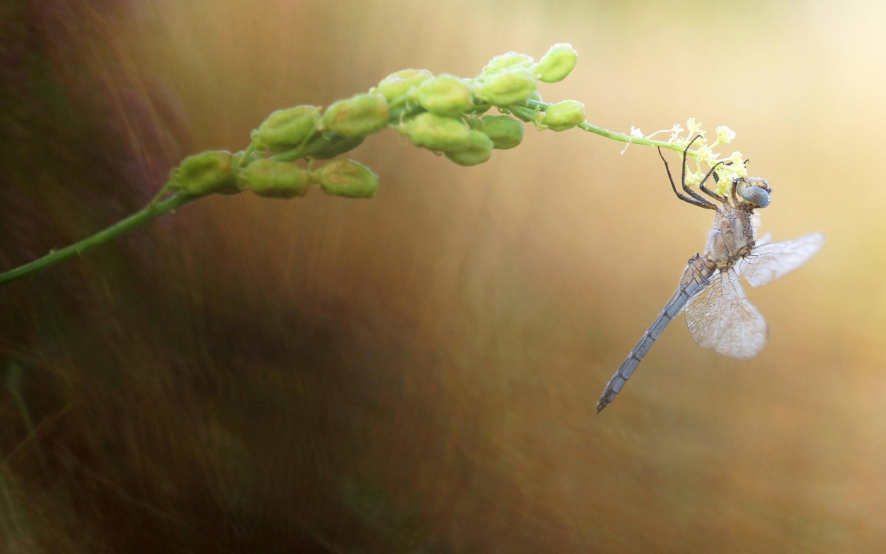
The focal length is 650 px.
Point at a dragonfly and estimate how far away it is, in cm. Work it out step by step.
Position in the image: (722, 272)
Opposite edges: (600, 410), (767, 182)
Size in pixels = √((767 − 600)² + (410 − 182)²) = 283 px
Actual size ≈ 4.2 cm
Distance = focal length × actual size ÷ size in pixels = 650 × 4.2 ÷ 283 = 9.6 cm
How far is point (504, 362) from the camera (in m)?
0.109
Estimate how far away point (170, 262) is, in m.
0.072
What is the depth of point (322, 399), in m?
0.087
